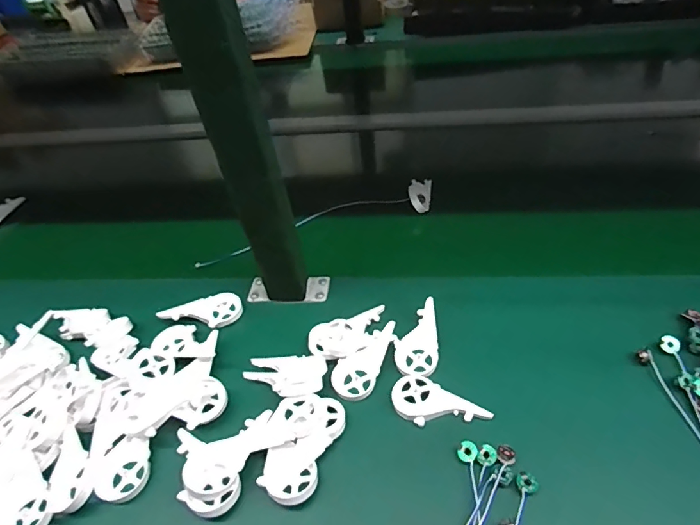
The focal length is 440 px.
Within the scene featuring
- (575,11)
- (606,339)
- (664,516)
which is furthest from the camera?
(575,11)

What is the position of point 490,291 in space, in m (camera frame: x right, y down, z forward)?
(0.168, 0.035, 0.513)

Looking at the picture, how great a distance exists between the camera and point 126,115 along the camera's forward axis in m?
1.319

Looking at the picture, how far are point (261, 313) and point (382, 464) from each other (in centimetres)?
23.5

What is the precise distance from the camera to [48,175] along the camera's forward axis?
1.588 m

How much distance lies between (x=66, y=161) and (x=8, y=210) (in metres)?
0.950

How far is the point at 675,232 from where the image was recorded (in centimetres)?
54.8

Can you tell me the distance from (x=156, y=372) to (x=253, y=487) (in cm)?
16.0

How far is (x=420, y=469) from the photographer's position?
393 millimetres

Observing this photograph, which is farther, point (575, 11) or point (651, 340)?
point (575, 11)

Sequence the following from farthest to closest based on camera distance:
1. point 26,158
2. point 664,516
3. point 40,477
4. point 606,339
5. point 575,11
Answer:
point 26,158 → point 575,11 → point 606,339 → point 40,477 → point 664,516

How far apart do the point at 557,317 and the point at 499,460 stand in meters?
0.184

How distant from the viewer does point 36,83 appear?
4.067 ft

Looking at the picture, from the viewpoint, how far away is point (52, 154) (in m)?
1.562

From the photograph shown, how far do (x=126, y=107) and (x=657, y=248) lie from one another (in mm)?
1348

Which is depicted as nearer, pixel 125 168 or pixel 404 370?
pixel 404 370

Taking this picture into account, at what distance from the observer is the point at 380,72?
1.270 meters

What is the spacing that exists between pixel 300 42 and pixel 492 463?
1.168 m

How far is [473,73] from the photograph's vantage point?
1.273 metres

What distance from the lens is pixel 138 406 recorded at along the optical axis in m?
0.432

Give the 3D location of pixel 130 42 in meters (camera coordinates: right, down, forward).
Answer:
(-0.580, -0.583, 1.196)

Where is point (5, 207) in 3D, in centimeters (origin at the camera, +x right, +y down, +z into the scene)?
(-56.9, -9.2, 75.8)

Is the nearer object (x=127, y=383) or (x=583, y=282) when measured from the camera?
(x=127, y=383)
